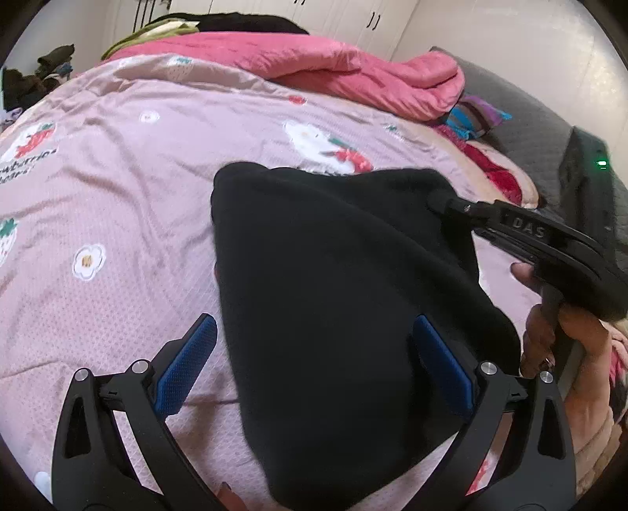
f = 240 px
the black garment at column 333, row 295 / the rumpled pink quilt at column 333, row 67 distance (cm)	86.5
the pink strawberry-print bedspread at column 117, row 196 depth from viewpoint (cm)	17.5
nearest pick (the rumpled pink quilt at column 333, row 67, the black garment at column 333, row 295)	black garment
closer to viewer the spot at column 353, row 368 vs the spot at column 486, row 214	spot at column 353, row 368
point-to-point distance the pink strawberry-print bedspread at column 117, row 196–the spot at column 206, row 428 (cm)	21.6
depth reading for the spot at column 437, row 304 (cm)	13.4
